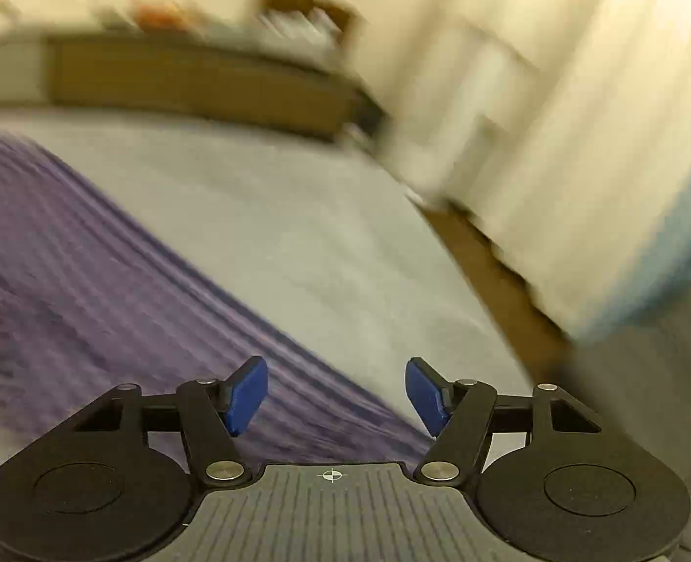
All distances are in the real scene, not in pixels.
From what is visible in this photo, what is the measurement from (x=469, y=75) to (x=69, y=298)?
57.92 inches

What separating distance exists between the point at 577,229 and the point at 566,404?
1.384 meters

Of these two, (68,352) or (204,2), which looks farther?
(204,2)

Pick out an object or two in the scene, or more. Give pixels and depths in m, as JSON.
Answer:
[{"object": "curtain", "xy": [598, 136], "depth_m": 1.053}]

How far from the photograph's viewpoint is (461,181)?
58.80 inches

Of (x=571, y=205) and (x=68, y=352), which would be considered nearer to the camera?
(x=68, y=352)

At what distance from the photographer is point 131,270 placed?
0.791 feet

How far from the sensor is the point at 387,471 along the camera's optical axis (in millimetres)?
59

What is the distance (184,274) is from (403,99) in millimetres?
1548

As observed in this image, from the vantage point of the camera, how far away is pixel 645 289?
944mm

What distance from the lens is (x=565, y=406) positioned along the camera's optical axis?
0.077 m

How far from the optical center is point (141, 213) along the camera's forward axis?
0.954ft

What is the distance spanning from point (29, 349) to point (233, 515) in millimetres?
213

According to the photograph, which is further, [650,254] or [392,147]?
[392,147]

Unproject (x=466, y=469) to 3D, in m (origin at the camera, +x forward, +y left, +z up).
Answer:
(0.058, -0.022, -0.034)

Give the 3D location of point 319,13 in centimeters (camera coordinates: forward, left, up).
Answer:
(117.0, 9.7, 106.0)

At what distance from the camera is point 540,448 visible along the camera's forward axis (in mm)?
61

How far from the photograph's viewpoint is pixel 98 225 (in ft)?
0.837
